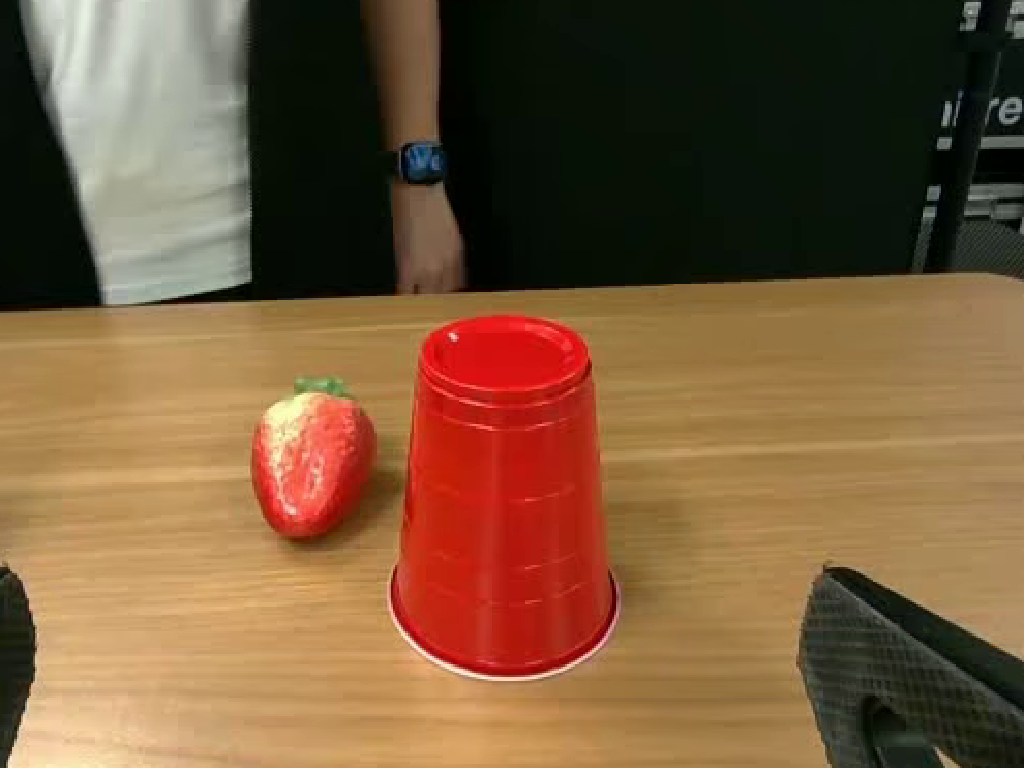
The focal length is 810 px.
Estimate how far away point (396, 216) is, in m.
0.695
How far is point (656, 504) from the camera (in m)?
0.394
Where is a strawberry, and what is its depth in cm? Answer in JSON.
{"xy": [313, 460], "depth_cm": 36.9}
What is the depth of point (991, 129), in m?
2.251
